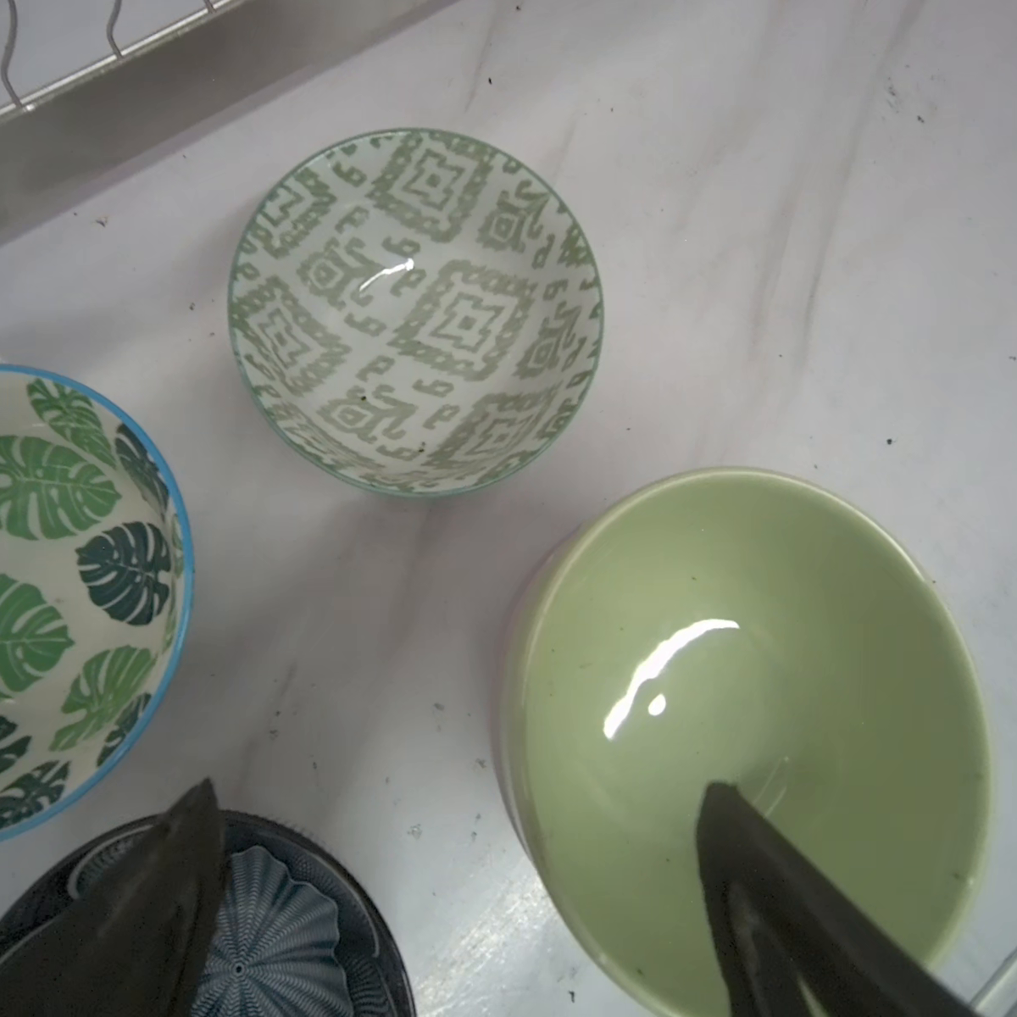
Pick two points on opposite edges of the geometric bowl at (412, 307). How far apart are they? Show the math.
True span ≈ 11.9 cm
Edges: (227, 312), (604, 312)
Span in pixels = 604 − 227 = 377 px
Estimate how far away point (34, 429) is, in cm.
18.4
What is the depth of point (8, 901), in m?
0.190
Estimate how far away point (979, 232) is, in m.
0.272
